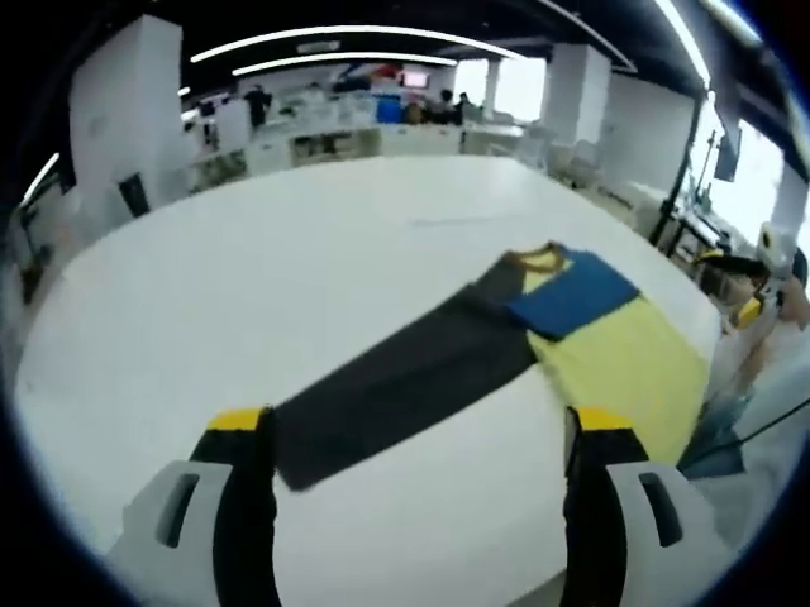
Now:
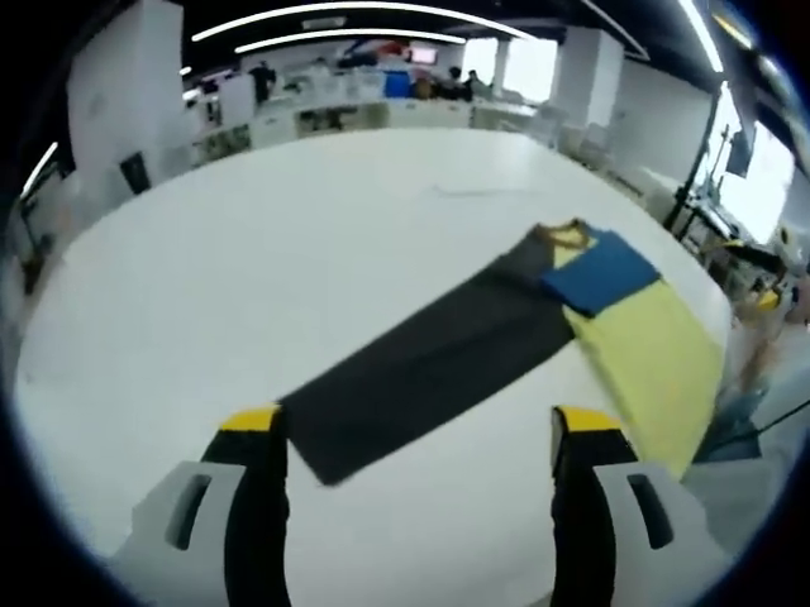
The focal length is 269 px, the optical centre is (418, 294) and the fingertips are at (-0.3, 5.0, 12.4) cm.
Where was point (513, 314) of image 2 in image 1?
[478, 340]
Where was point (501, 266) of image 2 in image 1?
[468, 294]
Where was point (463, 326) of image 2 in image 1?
[427, 353]
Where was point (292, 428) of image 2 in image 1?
[279, 435]
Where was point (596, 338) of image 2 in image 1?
[561, 361]
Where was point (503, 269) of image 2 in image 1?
[469, 298]
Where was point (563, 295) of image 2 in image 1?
[529, 320]
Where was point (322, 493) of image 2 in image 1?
[296, 497]
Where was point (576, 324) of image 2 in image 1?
[539, 348]
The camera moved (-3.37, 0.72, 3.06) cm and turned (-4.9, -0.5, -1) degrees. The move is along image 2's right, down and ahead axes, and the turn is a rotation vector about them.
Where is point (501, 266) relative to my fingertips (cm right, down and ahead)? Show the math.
In image 1: (468, 294)
Lens distortion: too large to triangulate
Estimated depth ≈ 34.1 cm
Right of the camera ≈ 10.9 cm
Down from the camera ≈ -3.7 cm
Offset = (right, down, depth) − fingertips = (10.9, -3.7, 34.1) − (-0.3, 5.0, 12.4) = (11.2, -8.7, 21.7) cm
Between the fingers? no
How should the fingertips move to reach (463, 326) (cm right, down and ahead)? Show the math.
In image 1: (427, 353)
Lens distortion: small
With the camera's turn undone = (427, 353) rotated by (4.9, 0.5, 1) degrees = (428, 329)
Disparity in x = 428 − 463 = -35 px
Pixels from centre = 428 − 418 = 10 px
Depth = (focal length × move right − pixels from centre × move ahead) ÷ disparity = (269 × (-3.37) − 10 × 3.06) ÷ (-35) = (-906.53 − 30.6) ÷ (-35) = -937.13 ÷ (-35) = 26.8 cm
Right of the camera = (x − centre x) × depth ÷ focal length = (463 − 418) × 26.8 ÷ 269 = 4.5 cm
Down from the camera = (y − centre y) × depth ÷ focal length = (326 − 294) × 26.8 ÷ 269 = 3.2 cm
Offset = (right, down, depth) − fingertips = (4.5, 3.2, 26.8) − (-0.3, 5.0, 12.4) = (4.8, -1.8, 14.4) cm
Between the fingers? no
